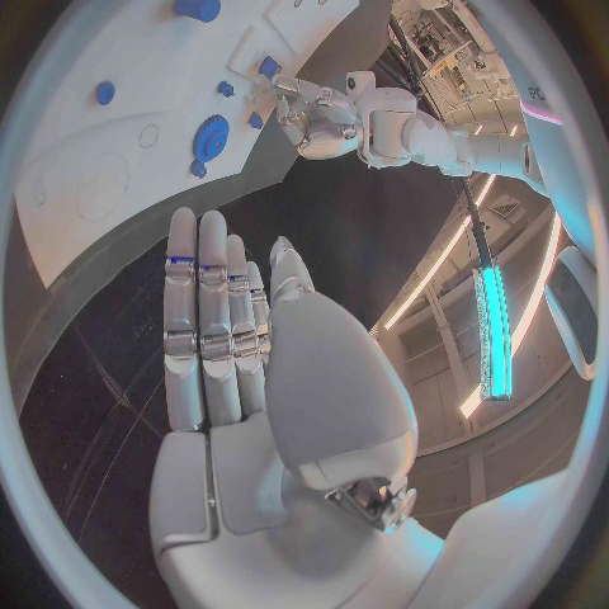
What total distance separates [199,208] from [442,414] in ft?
8.455

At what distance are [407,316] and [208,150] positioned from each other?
3205 millimetres

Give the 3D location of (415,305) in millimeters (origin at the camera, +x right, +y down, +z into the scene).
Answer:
(2032, 16, 2561)

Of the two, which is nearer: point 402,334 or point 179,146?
point 179,146

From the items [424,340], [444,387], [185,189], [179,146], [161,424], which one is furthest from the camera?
[424,340]

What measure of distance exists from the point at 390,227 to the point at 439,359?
6.221ft

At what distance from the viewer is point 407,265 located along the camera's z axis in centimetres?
113.2

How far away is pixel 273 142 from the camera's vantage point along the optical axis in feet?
1.242

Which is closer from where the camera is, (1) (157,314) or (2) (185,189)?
(2) (185,189)

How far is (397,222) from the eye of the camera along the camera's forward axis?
100.6cm

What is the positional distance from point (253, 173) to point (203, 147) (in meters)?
0.273

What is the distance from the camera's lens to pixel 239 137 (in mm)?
244

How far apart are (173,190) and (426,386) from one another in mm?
2762

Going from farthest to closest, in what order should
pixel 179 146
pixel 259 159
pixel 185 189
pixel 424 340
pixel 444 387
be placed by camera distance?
pixel 424 340 > pixel 444 387 > pixel 259 159 > pixel 185 189 > pixel 179 146

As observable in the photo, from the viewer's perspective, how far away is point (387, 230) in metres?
1.039

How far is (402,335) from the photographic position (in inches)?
103.28

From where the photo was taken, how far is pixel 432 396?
1.707m

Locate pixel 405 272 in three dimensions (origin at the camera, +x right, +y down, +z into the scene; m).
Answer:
(0.824, -0.197, 1.159)

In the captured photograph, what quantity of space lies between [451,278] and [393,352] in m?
1.499

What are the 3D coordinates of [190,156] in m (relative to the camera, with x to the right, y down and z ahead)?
(-0.155, -0.170, 0.182)

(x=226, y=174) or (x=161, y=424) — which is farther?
(x=161, y=424)

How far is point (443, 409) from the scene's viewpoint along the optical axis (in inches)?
58.32

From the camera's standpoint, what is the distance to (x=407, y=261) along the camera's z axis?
3.669 feet
